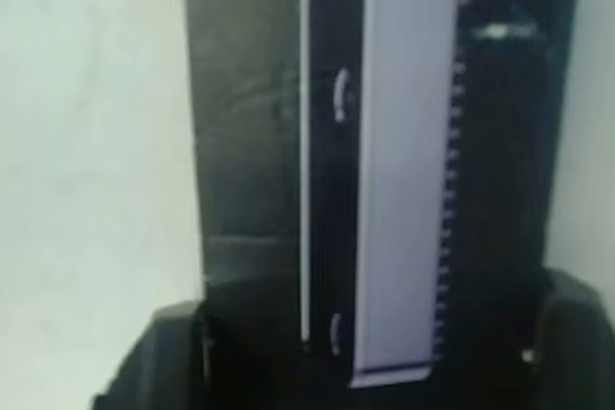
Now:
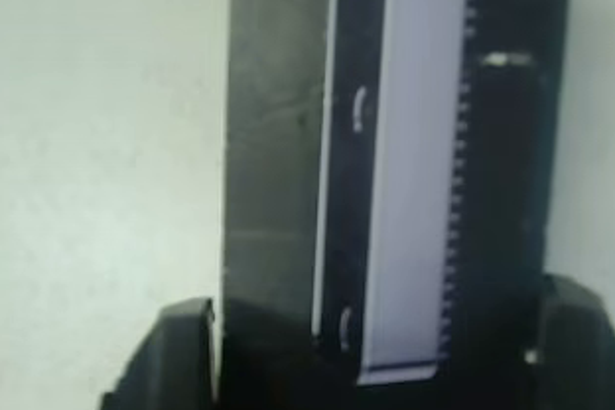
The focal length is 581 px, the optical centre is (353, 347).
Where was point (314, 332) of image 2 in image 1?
moved
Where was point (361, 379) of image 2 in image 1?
moved
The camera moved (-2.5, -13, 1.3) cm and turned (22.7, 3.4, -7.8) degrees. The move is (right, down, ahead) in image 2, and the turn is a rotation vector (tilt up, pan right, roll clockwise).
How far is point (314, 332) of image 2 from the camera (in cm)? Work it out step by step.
In image 1: it moved, so can't triangulate
Estimated depth ≈ 9.6 cm
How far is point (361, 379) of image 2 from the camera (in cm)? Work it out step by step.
In image 1: it moved, so can't triangulate
Estimated depth ≈ 9.6 cm
